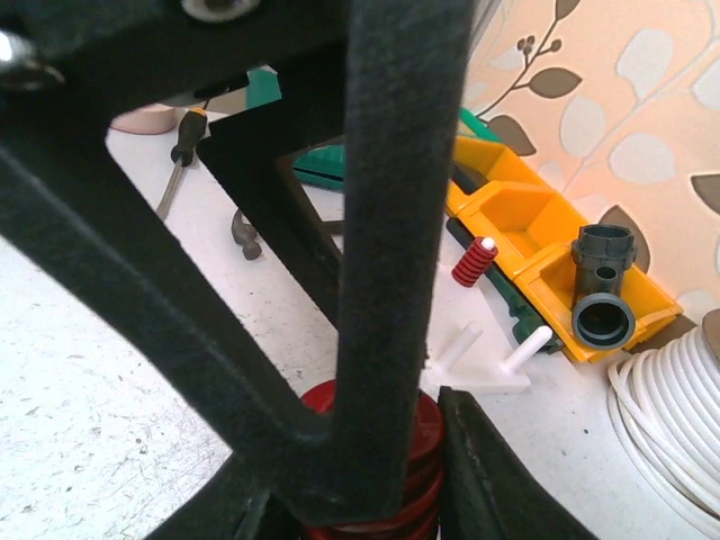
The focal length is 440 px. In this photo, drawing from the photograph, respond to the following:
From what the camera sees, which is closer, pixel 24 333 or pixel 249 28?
pixel 249 28

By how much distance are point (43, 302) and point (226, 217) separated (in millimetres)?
177

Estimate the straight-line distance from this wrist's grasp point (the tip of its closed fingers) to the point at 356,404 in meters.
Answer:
0.046

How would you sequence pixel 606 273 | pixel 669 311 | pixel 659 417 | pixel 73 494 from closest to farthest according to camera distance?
pixel 73 494 < pixel 659 417 < pixel 606 273 < pixel 669 311

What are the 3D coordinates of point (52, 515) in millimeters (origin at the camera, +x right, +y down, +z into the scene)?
(-156, 127, 222)

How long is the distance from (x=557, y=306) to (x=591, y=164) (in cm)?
24.2

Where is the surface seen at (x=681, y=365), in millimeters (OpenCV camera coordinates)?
(308, 92, 411)

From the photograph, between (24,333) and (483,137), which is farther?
(483,137)

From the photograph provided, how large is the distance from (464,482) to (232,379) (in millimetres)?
39

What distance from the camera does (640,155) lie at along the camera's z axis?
1.805 ft

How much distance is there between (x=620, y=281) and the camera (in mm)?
461

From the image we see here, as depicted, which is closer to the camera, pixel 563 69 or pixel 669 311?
pixel 669 311

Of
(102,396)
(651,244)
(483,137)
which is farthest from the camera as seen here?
(483,137)

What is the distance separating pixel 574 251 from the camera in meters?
0.494

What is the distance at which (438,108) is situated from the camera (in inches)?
1.55

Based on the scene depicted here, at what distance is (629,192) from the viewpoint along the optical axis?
56.4cm

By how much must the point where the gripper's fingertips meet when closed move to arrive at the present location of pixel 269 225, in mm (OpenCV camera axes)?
(-25, -45, 24)

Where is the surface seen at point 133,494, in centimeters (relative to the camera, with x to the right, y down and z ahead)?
(-12.5, 12.7, 24.2)

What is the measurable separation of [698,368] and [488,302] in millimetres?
202

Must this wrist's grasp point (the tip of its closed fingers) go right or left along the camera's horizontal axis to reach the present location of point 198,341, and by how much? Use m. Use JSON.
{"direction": "left", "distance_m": 0.020}

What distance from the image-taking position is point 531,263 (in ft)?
1.670

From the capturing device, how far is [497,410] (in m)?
0.396

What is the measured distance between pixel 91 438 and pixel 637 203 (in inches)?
24.69

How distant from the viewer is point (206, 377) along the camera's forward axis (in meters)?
0.054

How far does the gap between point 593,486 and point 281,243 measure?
15.47 inches

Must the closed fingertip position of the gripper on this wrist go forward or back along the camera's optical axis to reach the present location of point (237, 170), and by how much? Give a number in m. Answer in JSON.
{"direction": "forward", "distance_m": 0.019}

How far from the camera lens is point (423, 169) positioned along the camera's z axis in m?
0.041
